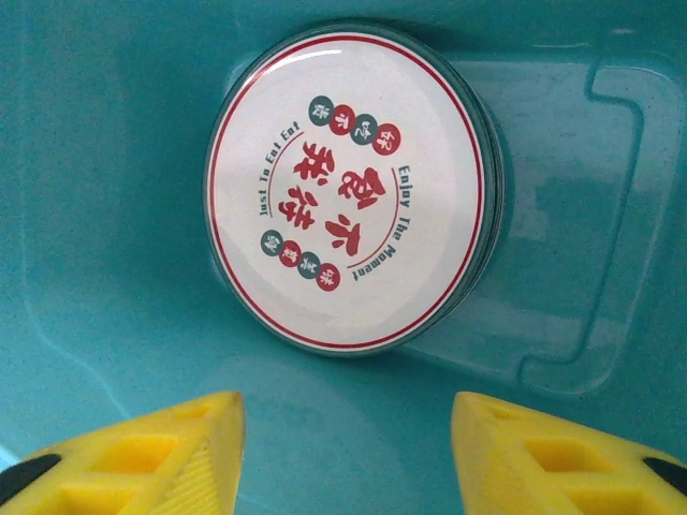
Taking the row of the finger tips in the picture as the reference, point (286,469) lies below it.
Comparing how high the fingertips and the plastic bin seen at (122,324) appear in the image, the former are lower.
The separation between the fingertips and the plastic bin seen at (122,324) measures 20 cm.
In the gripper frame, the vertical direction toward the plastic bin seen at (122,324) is down.
